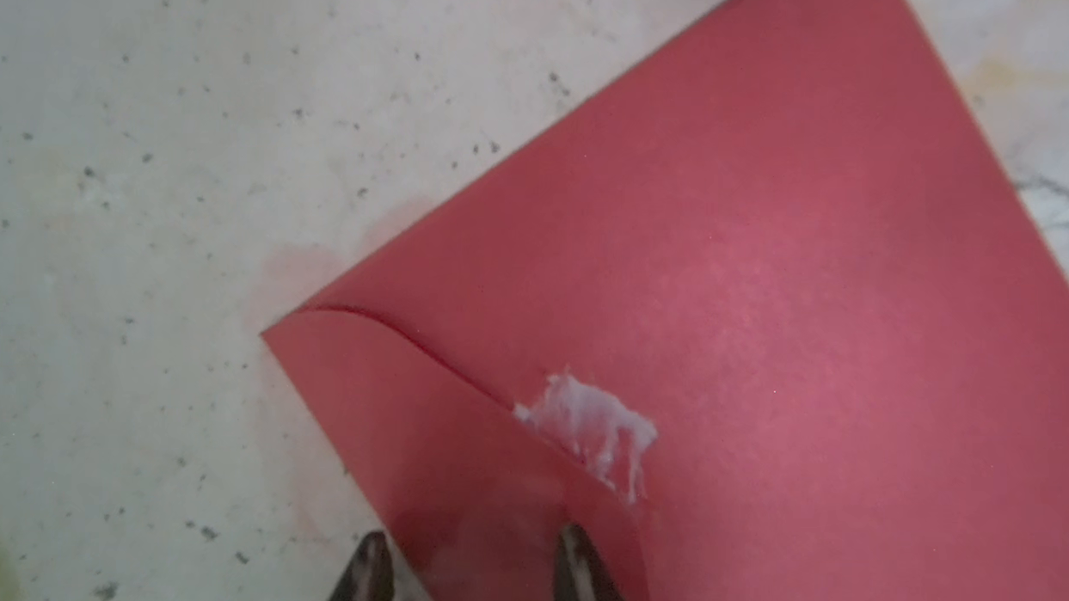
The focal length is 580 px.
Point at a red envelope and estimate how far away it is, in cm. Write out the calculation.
Location: (756, 255)
Opposite edges: (434, 598), (1042, 244)
Apparent size = sqrt((1042 - 434)^2 + (598 - 244)^2) = 704 px
Physical size: about 10.6 cm
Depth = focal length * physical size / apparent size = 580 * 10.6 / 704 = 8.7 cm
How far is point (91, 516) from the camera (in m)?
0.101
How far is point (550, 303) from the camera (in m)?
0.091
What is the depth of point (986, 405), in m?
0.087
